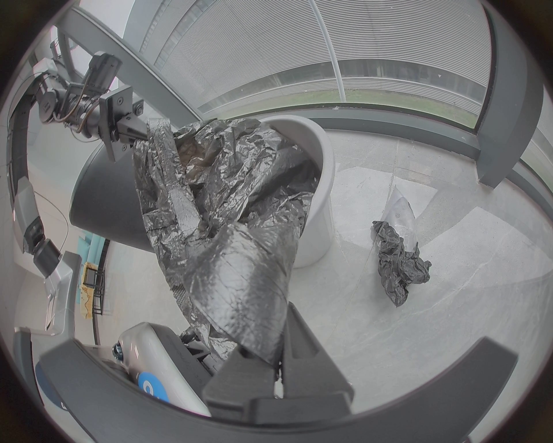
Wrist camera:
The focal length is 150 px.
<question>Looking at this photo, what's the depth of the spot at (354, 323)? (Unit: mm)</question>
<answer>247 millimetres</answer>
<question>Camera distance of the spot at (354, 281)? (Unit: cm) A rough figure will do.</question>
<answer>28 centimetres</answer>
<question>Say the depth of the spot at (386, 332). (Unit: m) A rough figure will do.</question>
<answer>0.21 metres</answer>
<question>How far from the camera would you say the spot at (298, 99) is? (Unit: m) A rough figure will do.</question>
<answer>0.49 metres</answer>
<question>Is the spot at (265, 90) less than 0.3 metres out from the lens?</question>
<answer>No</answer>
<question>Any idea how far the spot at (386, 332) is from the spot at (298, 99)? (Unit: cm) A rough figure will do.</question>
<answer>77 centimetres</answer>
